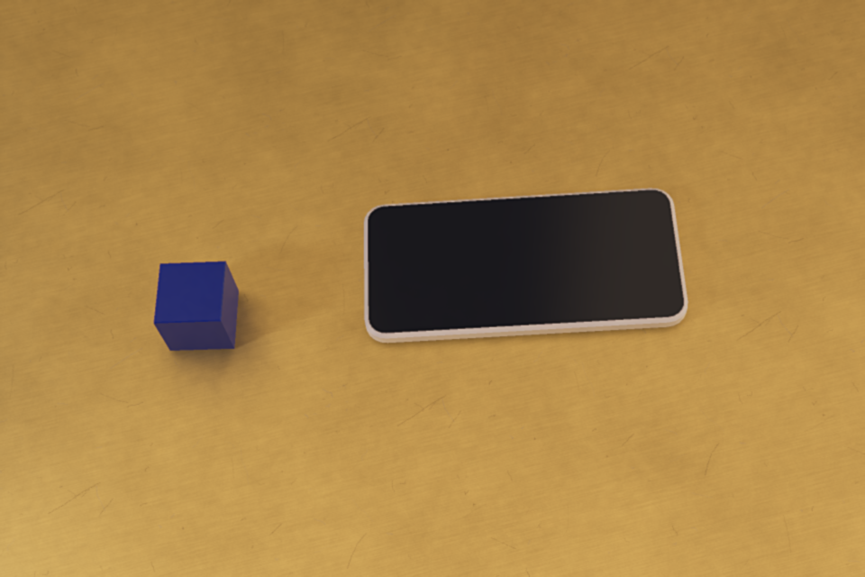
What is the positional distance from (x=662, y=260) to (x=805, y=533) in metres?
0.144

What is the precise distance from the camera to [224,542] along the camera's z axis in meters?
0.563

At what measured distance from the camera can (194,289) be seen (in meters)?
0.587

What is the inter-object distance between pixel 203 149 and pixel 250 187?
3.7 cm

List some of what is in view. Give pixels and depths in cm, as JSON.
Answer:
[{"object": "phone", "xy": [523, 266], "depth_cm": 60.8}]

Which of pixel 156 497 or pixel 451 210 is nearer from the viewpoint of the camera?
pixel 156 497

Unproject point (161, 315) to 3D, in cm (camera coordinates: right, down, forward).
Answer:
(-12.6, 1.3, 58.2)

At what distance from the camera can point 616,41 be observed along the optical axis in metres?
0.677

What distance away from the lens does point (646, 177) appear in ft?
2.089

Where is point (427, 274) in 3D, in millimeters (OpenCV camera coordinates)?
(-2, -7, 610)

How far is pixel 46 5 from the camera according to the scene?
0.715 m

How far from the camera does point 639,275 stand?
1.975 feet

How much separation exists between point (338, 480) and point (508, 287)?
0.405ft

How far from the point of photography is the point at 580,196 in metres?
0.624

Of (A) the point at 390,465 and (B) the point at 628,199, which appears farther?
(B) the point at 628,199

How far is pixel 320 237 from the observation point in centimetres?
63.3

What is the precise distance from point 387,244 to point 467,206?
4.5 centimetres
